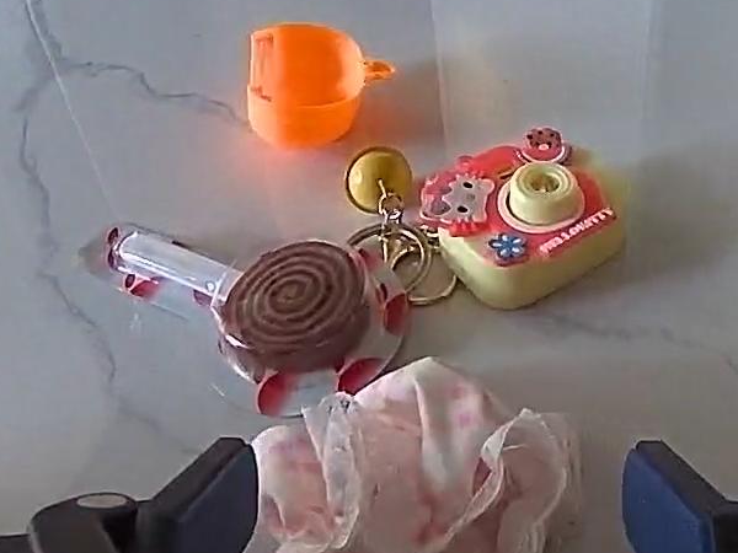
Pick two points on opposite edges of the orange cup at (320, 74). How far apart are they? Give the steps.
True span ≈ 4.5 cm
Edge pixels: (317, 145), (323, 27)
Span in pixels = √((323 − 317)² + (145 − 27)²) = 118 px
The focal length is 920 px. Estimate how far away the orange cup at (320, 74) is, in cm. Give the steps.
Distance from the camera = focal length × true span / span in pixels = 920 × 4.5 / 118 = 35.1 cm
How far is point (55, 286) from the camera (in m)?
0.307
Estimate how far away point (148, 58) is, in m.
0.402
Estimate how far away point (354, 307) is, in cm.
26.7
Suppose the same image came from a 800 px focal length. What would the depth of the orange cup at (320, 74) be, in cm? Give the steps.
Distance from the camera = focal length × true span / span in pixels = 800 × 4.5 / 118 = 30.5 cm
